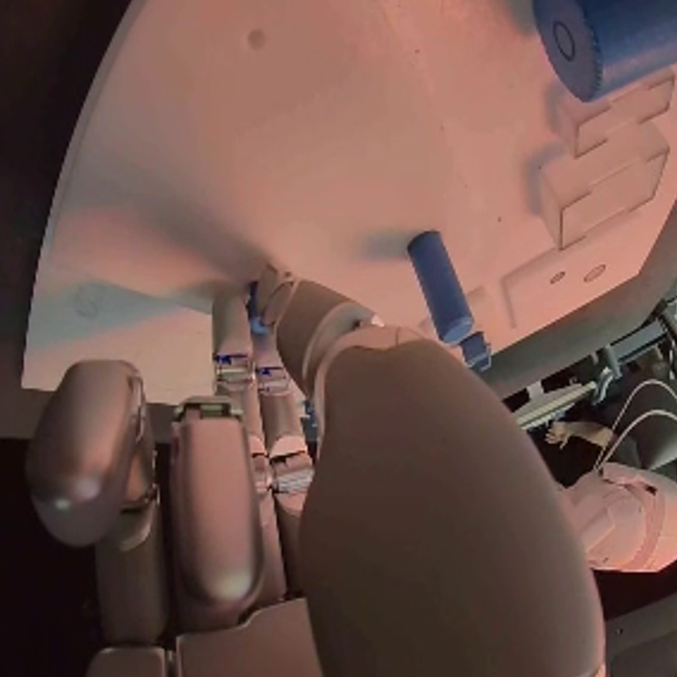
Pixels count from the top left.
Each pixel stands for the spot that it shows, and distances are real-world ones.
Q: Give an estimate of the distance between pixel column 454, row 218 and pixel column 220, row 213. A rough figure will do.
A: 11 cm
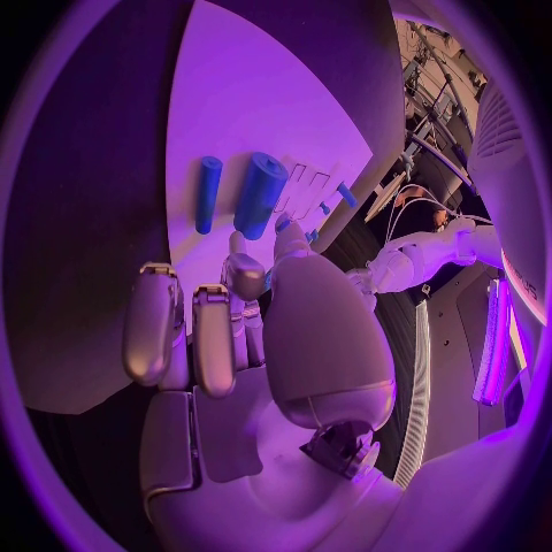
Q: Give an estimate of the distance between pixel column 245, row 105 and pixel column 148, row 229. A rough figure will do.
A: 10 cm
